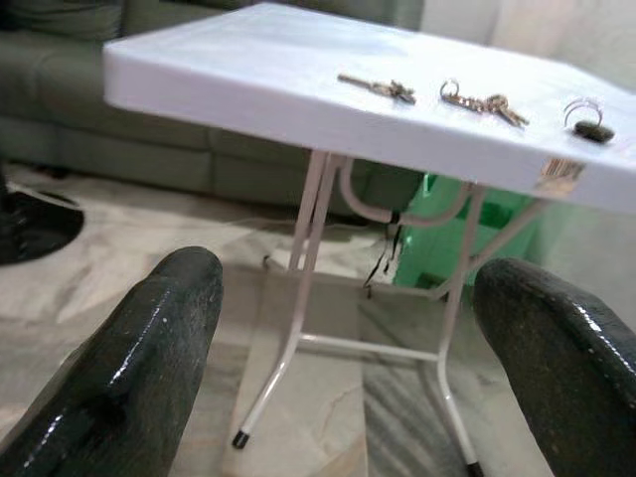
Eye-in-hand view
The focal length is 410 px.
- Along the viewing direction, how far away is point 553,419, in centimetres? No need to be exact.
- 7 cm
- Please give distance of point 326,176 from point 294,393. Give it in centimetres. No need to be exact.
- 49 cm
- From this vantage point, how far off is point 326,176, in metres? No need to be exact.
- 0.80 m
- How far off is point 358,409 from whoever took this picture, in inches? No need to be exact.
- 36 in
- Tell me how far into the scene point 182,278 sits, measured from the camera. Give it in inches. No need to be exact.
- 3 in
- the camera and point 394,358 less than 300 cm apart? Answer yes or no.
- yes
